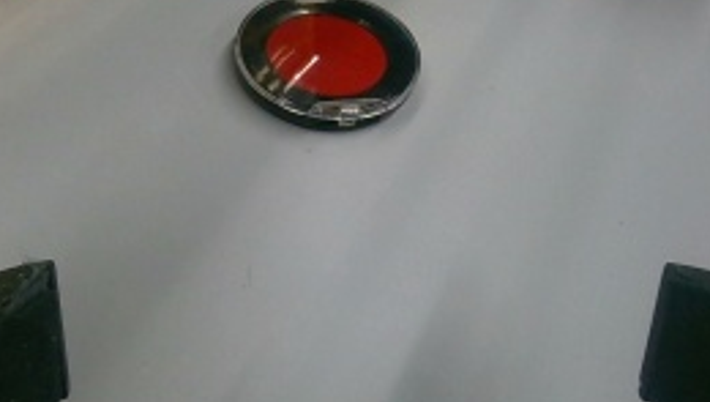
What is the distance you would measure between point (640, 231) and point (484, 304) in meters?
0.061

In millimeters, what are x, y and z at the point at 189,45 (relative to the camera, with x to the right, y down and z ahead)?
(-58, -55, 208)

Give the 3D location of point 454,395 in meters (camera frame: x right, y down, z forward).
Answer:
(0.025, 0.049, 0.148)

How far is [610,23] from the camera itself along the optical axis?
0.255 metres

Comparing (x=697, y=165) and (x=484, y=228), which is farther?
(x=697, y=165)

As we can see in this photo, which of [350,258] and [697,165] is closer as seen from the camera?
[350,258]

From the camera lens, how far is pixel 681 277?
0.086 m

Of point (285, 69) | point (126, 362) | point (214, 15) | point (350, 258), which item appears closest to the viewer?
point (126, 362)

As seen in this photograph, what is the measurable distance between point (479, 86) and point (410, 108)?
0.030 m

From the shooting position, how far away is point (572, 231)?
186mm

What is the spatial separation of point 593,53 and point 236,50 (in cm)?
13.9

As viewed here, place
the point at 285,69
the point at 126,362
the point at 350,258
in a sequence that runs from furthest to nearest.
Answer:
1. the point at 285,69
2. the point at 350,258
3. the point at 126,362

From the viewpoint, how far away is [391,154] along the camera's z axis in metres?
0.193

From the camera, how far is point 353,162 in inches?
7.42

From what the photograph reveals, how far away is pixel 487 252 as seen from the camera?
0.577 feet

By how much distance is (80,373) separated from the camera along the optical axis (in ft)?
0.439

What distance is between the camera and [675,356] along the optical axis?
0.086 meters

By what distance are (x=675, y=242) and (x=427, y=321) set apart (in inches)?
3.42

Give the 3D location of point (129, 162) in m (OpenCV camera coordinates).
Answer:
(-0.068, -0.012, 0.174)

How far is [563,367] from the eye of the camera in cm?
15.8

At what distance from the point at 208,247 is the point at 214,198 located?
1.7 cm

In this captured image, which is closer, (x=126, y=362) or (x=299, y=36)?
(x=126, y=362)

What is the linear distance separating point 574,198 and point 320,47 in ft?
0.316
